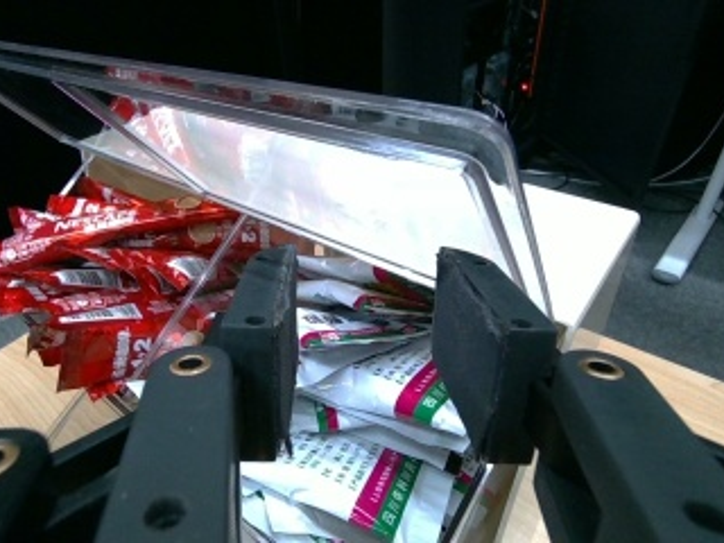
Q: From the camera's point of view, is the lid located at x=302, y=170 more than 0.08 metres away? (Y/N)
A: Y
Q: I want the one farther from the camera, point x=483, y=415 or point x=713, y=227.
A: point x=713, y=227
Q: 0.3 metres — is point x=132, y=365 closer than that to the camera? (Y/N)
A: Y
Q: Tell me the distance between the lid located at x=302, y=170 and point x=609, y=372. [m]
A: roughly 0.136 metres
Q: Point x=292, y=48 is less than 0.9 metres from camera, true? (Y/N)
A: N
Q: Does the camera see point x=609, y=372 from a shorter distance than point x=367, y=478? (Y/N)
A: Y
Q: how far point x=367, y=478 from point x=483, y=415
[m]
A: roughly 0.086 metres
